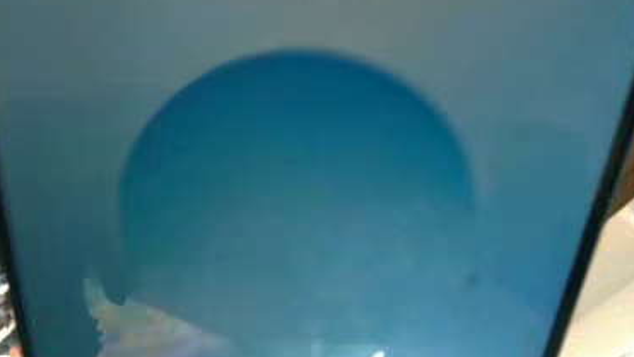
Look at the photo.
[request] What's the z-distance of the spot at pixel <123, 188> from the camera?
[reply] 7.5 centimeters.
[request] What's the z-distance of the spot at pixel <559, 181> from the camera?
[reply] 8.0 centimeters.
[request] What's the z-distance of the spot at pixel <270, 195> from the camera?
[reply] 7.7 centimeters.
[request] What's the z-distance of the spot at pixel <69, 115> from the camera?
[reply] 6.9 centimeters.
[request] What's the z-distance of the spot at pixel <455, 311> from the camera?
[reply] 8.7 centimeters.
